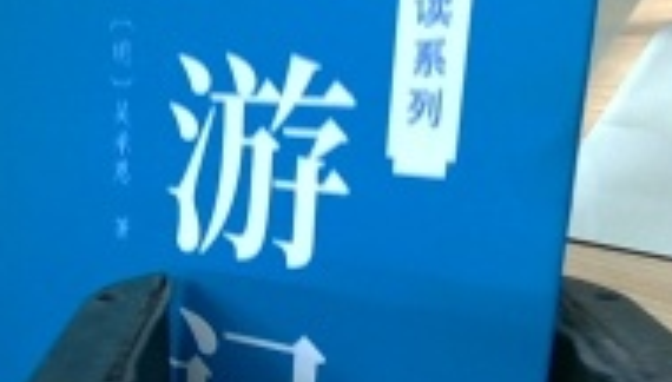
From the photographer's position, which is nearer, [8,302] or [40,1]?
[40,1]

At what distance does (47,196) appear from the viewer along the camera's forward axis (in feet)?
0.369

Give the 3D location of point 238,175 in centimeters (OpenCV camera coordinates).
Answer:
(-1.2, -0.2, 9.4)

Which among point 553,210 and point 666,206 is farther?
point 666,206

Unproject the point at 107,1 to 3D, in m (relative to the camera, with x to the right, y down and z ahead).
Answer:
(-0.029, -0.024, 0.098)

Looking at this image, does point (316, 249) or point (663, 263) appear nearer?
point (316, 249)

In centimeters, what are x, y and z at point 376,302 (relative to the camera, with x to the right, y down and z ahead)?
(0.5, 1.3, 8.9)

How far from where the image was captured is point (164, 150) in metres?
0.098

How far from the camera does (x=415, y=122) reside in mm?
85

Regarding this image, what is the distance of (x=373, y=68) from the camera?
0.086m

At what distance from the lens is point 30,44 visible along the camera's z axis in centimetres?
10.7

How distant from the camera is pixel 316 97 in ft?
0.291

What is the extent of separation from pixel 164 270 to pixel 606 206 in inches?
8.58

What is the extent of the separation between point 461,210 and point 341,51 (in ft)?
0.072

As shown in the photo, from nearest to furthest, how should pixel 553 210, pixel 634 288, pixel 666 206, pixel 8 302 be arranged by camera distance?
1. pixel 553 210
2. pixel 8 302
3. pixel 634 288
4. pixel 666 206

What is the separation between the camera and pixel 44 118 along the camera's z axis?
0.109 m

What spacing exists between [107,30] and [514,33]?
5.0 cm

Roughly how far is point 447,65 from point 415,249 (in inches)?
0.78

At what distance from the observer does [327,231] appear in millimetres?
90

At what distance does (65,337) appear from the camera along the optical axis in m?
0.081

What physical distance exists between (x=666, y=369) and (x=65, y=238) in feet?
0.269

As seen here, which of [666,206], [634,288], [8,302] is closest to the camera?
[8,302]
